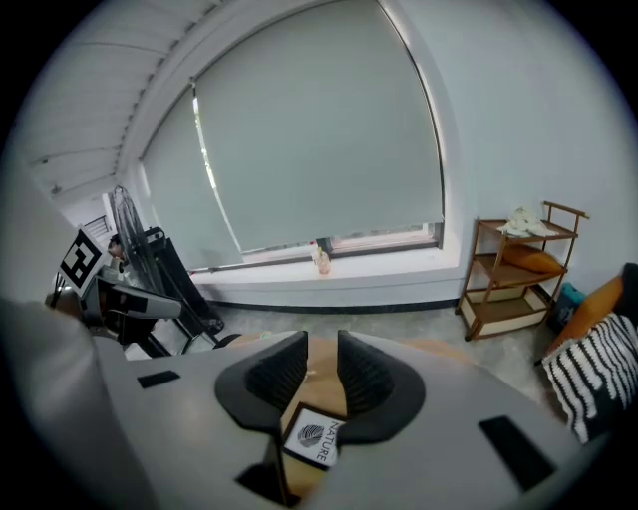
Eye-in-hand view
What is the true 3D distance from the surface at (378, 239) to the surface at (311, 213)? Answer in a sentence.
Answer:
The real-world distance between the surface at (378, 239) and the surface at (311, 213) is approximately 0.72 metres.
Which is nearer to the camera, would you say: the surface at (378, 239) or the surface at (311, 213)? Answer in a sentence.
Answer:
Of the surface at (378, 239) and the surface at (311, 213), the one in front from the camera's view is the surface at (311, 213).
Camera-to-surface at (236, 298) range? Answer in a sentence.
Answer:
The distance from the camera to the surface at (236, 298) comes out to 1.67 metres.
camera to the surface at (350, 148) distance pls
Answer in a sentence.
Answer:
In this image, the depth of the surface at (350, 148) is roughly 0.92 metres.
